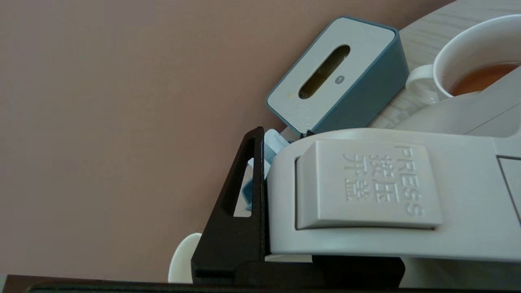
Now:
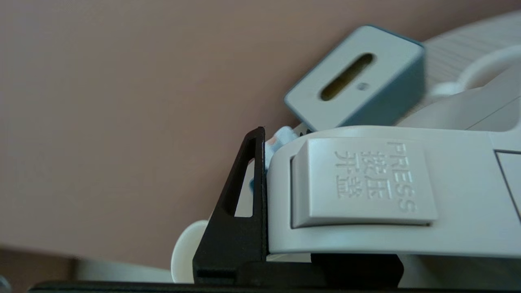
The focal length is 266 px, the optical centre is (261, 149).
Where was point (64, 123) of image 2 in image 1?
[48, 151]
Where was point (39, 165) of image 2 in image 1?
[31, 194]
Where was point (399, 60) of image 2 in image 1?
[374, 48]
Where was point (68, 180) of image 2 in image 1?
[63, 206]
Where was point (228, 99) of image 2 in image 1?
[210, 108]
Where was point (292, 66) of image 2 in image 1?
[270, 67]
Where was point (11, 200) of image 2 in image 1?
[10, 231]
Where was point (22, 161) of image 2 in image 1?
[14, 193]
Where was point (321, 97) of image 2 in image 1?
[301, 96]
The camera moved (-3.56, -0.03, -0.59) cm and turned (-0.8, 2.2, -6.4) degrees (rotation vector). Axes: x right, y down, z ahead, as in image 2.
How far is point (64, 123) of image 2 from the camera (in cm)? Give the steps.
Match in image 1: (48, 151)
Lens distortion: small
With the camera's turn undone = (48, 151) rotated by (0.8, -2.2, 6.4) degrees = (32, 122)
Shift in x = 32 - 64 = -32 px
Pixels from centre = 32 - 261 = -229 px
Depth = (focal length * move right - pixels from centre * move ahead) / shift = (266 * (-3.56) - (-229) * (-0.59)) / (-32) = (-946.96 - 135.11) / (-32) = -1082.07 / (-32) = 33.8 cm
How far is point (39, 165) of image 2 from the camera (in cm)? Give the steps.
Match in image 1: (31, 194)
Lens distortion: small
With the camera's turn undone = (31, 194) rotated by (0.8, -2.2, 6.4) degrees = (9, 164)
Shift in x = 9 - 39 = -30 px
Pixels from centre = 9 - 261 = -252 px
Depth = (focal length * move right - pixels from centre * move ahead) / shift = (266 * (-3.56) - (-252) * (-0.59)) / (-30) = (-946.96 - 148.68) / (-30) = -1095.64 / (-30) = 36.5 cm
